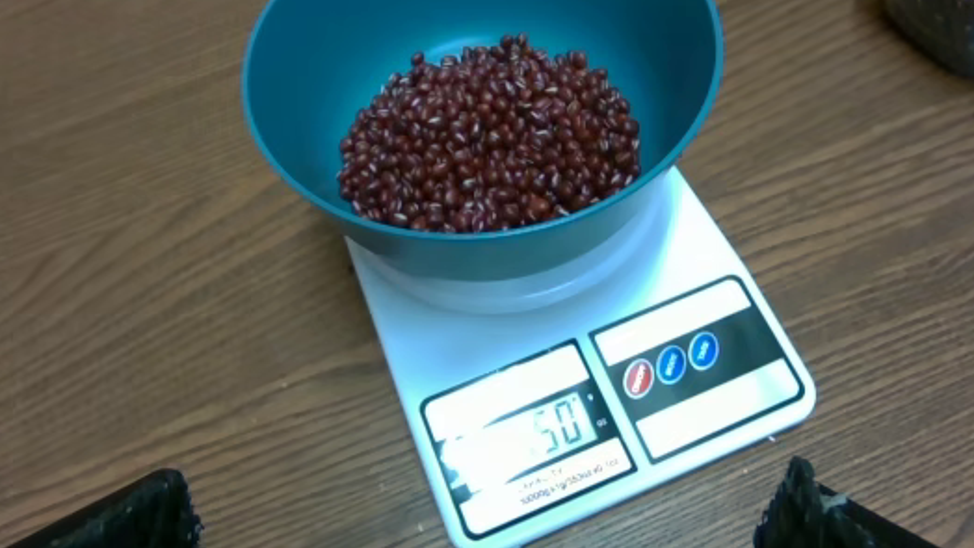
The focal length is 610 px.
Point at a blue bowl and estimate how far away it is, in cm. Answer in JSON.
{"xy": [289, 73], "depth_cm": 23.5}
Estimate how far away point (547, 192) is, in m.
0.237
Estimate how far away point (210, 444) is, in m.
0.256
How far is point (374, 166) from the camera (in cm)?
25.0
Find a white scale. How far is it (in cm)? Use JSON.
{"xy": [697, 236], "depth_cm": 25.8}
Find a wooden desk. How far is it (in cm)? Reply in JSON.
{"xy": [80, 292], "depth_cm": 29.7}
